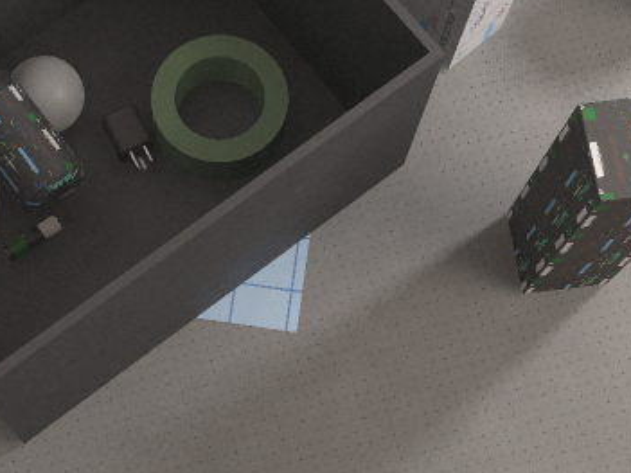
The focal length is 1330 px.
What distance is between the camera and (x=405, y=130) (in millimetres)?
1061

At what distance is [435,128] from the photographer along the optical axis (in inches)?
46.23

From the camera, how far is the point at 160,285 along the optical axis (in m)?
0.945

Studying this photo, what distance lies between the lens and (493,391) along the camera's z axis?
3.632ft

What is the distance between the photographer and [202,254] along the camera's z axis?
953 mm

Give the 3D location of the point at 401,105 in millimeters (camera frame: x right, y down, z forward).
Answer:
(63, -96, 988)

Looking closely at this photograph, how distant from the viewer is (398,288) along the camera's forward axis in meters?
1.128

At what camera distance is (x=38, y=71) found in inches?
42.96

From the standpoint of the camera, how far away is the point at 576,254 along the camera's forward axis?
3.390 feet

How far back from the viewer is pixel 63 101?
1.095 metres
